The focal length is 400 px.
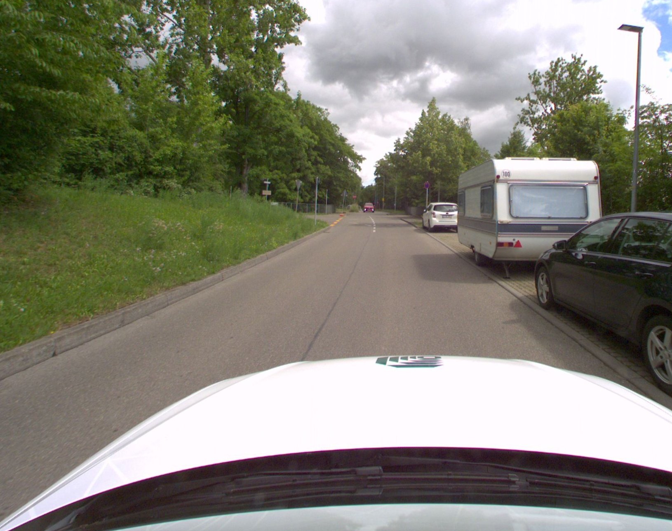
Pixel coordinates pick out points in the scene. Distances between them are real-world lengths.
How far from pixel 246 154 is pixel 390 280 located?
64.8ft

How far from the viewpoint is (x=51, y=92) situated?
21.6 feet

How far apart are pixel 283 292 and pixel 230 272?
2.22 m

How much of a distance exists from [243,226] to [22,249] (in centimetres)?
912

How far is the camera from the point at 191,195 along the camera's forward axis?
17083mm

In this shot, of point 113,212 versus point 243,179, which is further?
point 243,179

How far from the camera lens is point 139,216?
11435mm

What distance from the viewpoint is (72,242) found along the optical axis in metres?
7.90

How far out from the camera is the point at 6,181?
771 cm

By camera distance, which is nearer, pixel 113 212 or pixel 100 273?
pixel 100 273

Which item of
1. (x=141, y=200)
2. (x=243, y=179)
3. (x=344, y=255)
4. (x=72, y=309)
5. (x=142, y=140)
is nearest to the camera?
(x=72, y=309)

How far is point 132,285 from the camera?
675cm

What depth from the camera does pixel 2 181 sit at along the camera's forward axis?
7729 millimetres

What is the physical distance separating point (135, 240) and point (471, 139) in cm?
4574

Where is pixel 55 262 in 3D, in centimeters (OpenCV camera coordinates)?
(-410, -11, 686)

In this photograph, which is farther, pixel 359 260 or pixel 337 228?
pixel 337 228

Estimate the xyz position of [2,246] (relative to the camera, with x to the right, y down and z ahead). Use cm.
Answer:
(-480, -35, 685)

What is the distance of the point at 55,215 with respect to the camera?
8925 mm

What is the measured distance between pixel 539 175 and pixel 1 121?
960cm

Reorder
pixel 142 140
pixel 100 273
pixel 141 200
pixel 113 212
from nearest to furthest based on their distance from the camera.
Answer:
pixel 100 273 → pixel 113 212 → pixel 141 200 → pixel 142 140

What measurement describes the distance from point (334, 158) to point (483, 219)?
139ft

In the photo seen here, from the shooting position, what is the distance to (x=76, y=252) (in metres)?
7.60

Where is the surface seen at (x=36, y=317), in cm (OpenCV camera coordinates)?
(-321, 50, 517)
